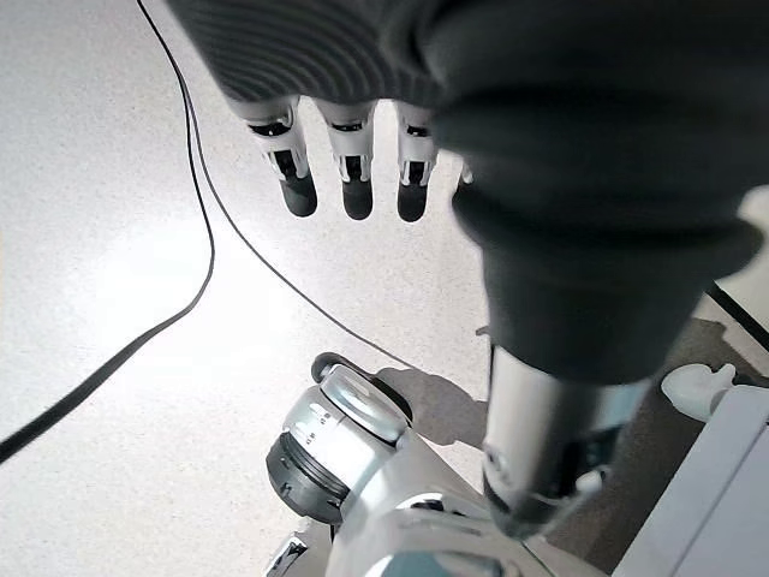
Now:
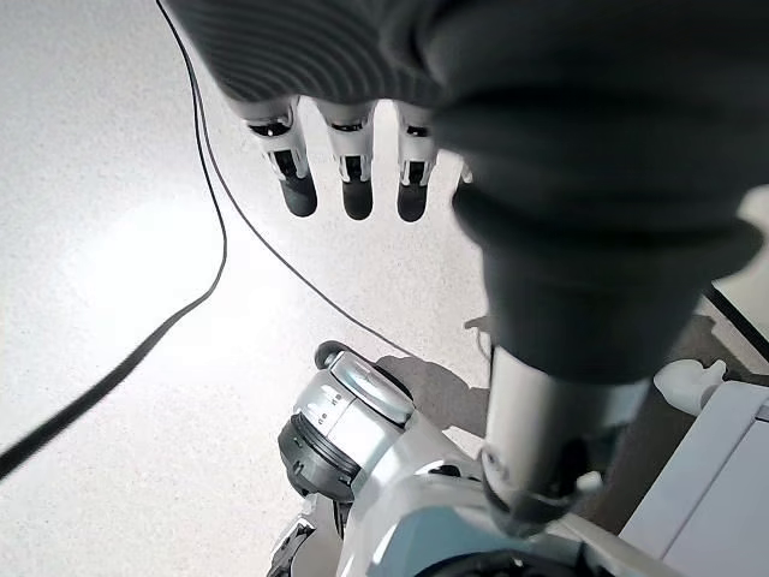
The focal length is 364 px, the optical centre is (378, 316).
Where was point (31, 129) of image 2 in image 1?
[31, 152]
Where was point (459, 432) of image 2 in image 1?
[459, 446]
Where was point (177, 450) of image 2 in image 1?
[174, 467]
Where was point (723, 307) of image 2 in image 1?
[731, 308]
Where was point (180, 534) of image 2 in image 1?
[178, 553]
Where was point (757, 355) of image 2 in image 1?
[767, 357]
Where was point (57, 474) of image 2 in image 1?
[54, 493]
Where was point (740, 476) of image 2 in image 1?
[753, 485]
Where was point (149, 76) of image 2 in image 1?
[145, 98]
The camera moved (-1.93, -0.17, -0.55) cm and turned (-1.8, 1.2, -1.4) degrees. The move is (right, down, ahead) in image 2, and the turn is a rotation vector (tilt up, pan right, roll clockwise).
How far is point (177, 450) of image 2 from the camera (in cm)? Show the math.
Match in image 1: (174, 467)
Lens distortion: small
Corrected for the turn = (174, 467) rotated by (1.8, -1.2, 1.4) degrees = (163, 450)
Parallax in x = 163 - 177 = -14 px
Pixels from centre = 163 - 378 = -215 px
Depth = (focal length · move right - pixels from centre · move ahead) / parallax = (364 · (-1.93) - (-215) · (-0.55)) / (-14) = (-702.52 - 118.25) / (-14) = -820.77 / (-14) = 58.6 cm
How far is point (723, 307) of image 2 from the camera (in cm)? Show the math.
Match in image 1: (731, 308)
Lens distortion: small
Corrected for the turn = (731, 308) rotated by (1.8, -1.2, 1.4) degrees = (717, 305)
Parallax in x = 717 - 723 = -6 px, too small to triangulate
Depth ≈ 72.5 cm
